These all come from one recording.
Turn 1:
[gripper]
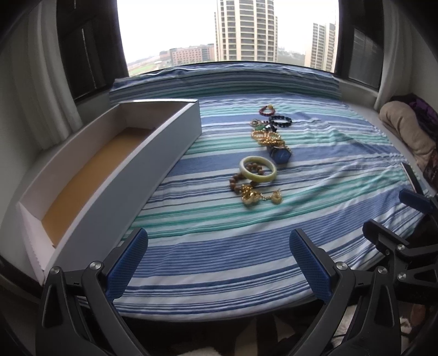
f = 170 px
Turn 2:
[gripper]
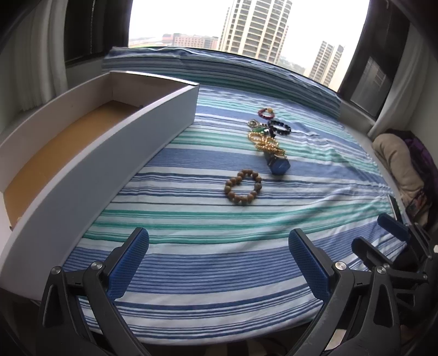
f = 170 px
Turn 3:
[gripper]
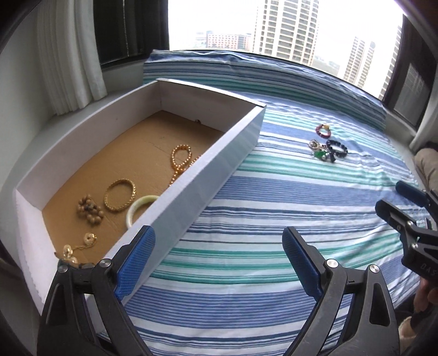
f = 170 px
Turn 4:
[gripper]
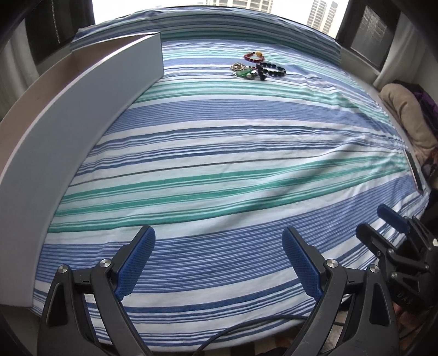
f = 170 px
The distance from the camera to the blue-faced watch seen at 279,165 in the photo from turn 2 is 12 in.
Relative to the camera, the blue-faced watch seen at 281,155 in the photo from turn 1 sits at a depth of 14 in.
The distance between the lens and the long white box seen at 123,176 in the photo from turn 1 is 9 in.
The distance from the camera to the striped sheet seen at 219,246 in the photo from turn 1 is 10 in.
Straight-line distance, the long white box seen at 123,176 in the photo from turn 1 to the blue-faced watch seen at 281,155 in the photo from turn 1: 12 in.
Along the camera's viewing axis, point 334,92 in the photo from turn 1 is 27 in out.
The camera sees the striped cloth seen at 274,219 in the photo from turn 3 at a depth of 10 in.
